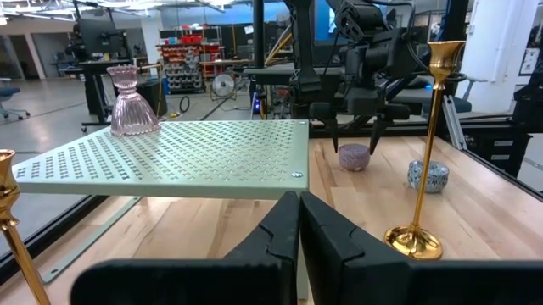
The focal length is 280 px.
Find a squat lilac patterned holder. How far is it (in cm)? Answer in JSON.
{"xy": [353, 152], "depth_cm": 55.4}
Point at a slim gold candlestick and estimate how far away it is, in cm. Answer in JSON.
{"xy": [408, 238], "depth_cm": 33.3}
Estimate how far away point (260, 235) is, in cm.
7.0
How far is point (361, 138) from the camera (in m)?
0.747
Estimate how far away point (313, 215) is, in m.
0.083
